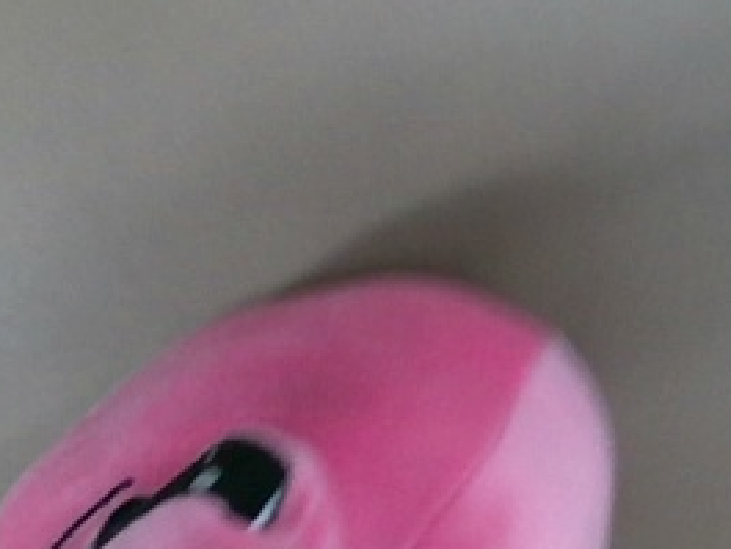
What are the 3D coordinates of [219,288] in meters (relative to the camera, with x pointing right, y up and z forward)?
(-0.046, -0.005, 0.347)

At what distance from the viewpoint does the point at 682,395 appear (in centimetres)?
33.3

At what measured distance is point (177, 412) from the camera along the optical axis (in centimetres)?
26.8

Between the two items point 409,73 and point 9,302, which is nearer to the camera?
point 409,73

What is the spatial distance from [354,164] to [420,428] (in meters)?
0.112

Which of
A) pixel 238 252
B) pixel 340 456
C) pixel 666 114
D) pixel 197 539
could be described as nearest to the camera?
pixel 197 539

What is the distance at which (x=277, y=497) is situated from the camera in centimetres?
21.1

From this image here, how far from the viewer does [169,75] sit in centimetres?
33.2

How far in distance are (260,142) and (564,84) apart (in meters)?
0.092

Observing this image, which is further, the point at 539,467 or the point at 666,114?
the point at 666,114

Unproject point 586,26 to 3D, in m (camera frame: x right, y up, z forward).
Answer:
(0.063, 0.070, 0.310)

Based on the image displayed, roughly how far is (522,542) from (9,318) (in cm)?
20.2

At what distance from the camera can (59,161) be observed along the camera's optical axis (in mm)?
344

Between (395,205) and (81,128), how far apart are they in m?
0.100

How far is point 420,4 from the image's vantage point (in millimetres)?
315

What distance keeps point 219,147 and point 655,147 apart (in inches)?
5.15

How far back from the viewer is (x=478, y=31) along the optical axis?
0.315 meters

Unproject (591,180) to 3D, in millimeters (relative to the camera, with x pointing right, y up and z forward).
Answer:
(68, 27, 320)

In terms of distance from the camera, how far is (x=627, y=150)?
0.316m

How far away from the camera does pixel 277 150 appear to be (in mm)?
333

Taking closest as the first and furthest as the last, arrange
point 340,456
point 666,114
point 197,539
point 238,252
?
1. point 197,539
2. point 340,456
3. point 666,114
4. point 238,252

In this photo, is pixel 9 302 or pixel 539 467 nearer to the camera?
pixel 539 467

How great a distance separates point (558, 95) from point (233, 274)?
115mm
